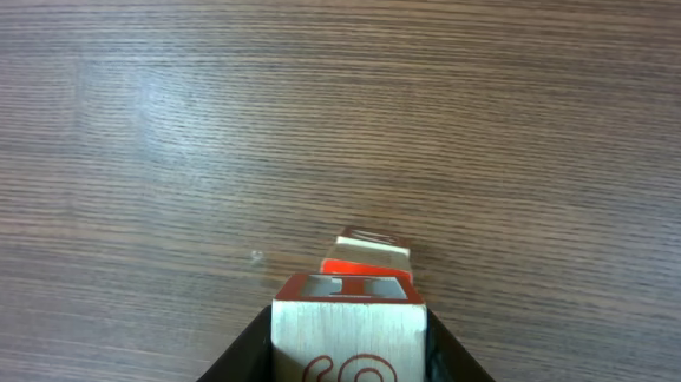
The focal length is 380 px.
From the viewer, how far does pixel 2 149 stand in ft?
0.69

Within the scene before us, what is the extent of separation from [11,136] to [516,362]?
11.24 inches

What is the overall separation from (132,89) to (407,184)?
150mm

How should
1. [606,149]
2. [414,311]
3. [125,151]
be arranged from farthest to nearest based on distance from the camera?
[125,151], [606,149], [414,311]

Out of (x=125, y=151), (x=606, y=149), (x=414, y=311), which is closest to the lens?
(x=414, y=311)

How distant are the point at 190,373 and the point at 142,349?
29 millimetres

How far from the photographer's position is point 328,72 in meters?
0.19

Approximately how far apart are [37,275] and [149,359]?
7.6cm

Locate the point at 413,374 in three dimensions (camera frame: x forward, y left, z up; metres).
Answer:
(0.077, -0.015, -0.037)

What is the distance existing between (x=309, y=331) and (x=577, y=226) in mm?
153

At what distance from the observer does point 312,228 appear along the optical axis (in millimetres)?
190

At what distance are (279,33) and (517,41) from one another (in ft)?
0.38

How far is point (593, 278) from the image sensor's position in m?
0.17

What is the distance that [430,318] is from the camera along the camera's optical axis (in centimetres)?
8.2

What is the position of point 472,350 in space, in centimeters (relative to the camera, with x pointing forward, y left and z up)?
(18.2, -6.3, -7.7)

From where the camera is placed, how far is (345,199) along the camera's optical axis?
0.615 ft

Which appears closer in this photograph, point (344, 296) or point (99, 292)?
point (344, 296)

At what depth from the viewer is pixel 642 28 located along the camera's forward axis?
170 millimetres

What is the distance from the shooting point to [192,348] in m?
0.20

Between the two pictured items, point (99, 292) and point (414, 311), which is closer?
point (414, 311)

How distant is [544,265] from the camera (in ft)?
0.58

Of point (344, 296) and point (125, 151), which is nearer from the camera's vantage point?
point (344, 296)

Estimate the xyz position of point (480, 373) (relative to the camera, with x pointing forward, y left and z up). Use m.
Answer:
(0.062, -0.023, -0.030)
